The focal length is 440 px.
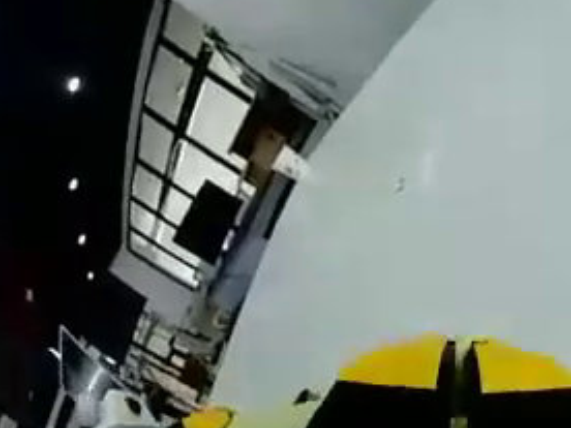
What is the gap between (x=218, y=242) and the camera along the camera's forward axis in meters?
3.301

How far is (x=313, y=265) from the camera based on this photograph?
0.571 m

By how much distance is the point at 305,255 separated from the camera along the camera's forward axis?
0.656 metres

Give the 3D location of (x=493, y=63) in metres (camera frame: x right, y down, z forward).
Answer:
(0.176, -0.131, 0.331)

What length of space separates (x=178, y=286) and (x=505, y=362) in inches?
273.41

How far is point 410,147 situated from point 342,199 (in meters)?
0.183

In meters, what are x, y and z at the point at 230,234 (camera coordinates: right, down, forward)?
(-0.424, 0.162, 3.342)

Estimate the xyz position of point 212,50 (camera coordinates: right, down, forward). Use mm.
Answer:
(-780, -1490, 3987)

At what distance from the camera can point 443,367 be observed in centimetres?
9.3

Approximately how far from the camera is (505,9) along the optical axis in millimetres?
365

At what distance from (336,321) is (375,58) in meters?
2.577

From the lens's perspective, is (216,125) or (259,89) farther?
(216,125)

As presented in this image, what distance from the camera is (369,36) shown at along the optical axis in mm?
2589

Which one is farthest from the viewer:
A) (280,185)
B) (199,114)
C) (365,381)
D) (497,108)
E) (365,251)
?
(199,114)

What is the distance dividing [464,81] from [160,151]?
523.3cm

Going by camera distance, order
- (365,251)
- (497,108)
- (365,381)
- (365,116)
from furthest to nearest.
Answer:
(365,116), (365,251), (497,108), (365,381)

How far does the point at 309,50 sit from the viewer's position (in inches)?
108.53

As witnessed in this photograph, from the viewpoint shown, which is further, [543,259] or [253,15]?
[253,15]

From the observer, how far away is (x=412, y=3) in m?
2.365

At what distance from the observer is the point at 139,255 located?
6836 mm

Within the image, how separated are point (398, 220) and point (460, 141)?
0.282ft

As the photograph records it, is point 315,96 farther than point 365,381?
Yes

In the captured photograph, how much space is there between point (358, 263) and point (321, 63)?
259.4 centimetres
